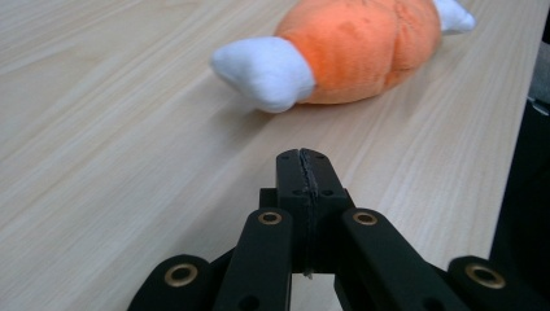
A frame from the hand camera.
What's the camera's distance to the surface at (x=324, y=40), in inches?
5.3

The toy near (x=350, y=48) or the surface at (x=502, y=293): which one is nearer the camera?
surface at (x=502, y=293)

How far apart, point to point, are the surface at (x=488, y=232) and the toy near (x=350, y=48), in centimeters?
12.6

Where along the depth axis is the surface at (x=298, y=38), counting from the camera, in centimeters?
13.3

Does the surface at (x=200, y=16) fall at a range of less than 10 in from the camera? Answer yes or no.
Yes

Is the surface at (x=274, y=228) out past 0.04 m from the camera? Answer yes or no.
Yes

